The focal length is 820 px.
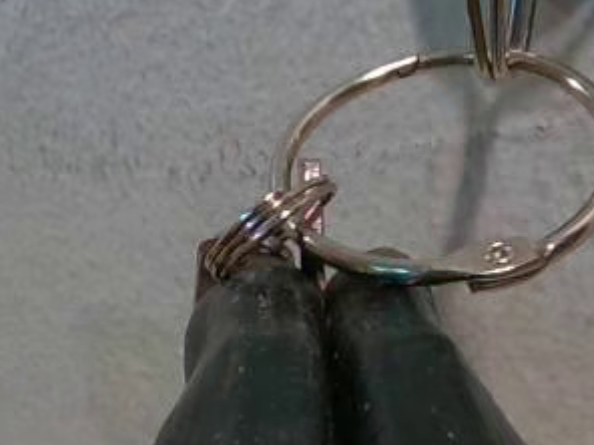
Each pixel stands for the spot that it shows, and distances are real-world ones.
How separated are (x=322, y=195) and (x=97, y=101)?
0.09 m

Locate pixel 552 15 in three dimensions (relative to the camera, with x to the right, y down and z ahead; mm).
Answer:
(38, -31, 123)

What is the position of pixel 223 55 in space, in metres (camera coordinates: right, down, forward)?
(-0.014, -0.033, 0.160)

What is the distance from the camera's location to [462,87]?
134 mm

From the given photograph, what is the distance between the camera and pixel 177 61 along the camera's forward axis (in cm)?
16.7

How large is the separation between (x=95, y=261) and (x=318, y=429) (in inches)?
5.91

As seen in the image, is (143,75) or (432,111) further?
(143,75)

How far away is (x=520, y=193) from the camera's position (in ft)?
0.44

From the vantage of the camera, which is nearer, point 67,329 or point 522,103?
point 522,103

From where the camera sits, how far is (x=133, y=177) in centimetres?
18.6

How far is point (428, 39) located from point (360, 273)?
0.05 meters

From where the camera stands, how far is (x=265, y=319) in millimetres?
77

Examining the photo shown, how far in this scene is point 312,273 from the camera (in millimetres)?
103

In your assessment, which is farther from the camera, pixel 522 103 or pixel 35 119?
pixel 35 119

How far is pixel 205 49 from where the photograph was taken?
162mm

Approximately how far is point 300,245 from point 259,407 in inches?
1.75

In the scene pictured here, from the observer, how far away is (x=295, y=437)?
0.205 feet

